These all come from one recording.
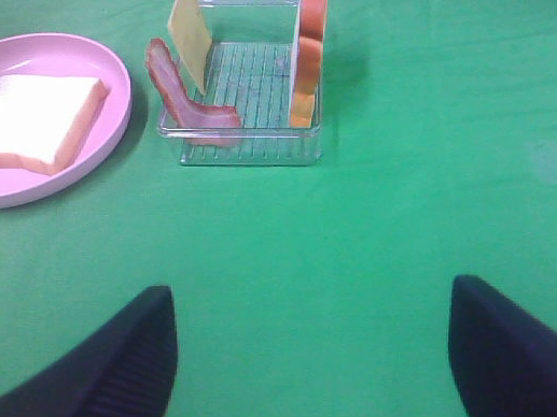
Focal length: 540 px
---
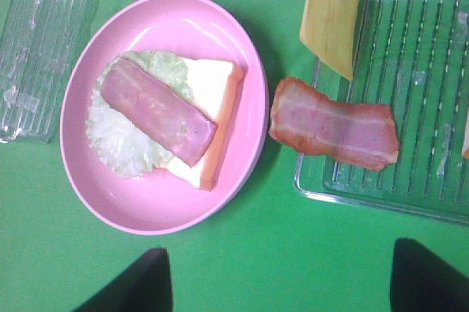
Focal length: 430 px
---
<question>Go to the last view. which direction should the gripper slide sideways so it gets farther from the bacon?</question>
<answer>Left</answer>
